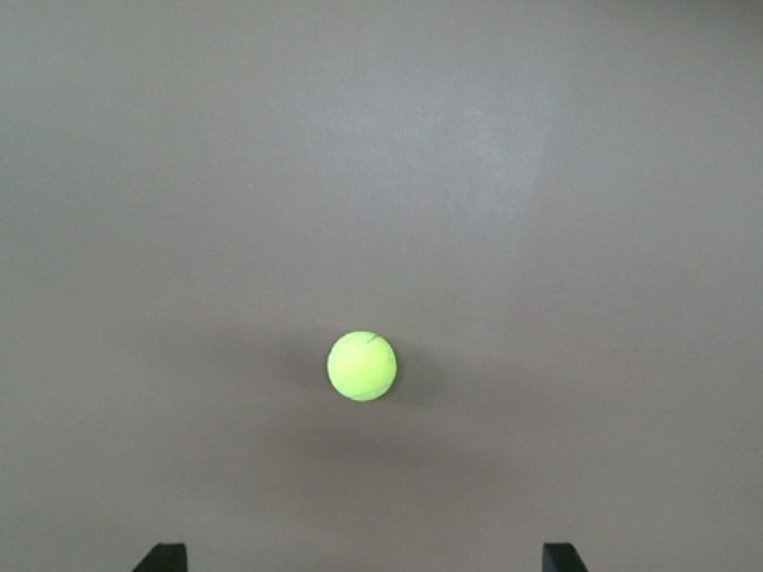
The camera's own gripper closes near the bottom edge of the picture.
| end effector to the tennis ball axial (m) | 0.39 |
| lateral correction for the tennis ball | left |
